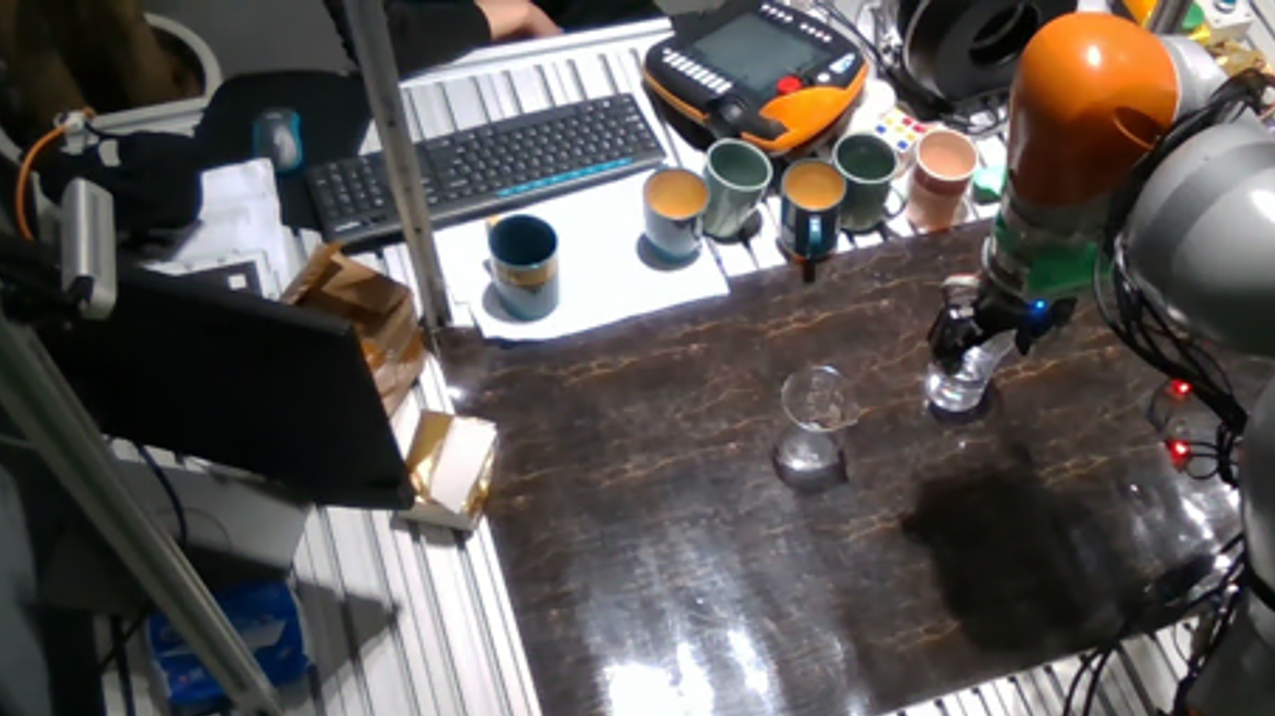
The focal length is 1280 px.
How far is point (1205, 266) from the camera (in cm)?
84.1
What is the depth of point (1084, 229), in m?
1.082
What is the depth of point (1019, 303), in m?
1.197
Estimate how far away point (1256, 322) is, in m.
0.843
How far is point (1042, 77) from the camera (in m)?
0.972
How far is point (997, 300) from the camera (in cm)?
120.9
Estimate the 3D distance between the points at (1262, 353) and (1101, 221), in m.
0.261
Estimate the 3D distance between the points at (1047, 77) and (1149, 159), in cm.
10.4
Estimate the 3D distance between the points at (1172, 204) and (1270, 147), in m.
0.075
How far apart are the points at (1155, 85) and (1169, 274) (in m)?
0.184
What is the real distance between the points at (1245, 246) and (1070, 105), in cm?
20.5
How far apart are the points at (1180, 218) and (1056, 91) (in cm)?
16.7
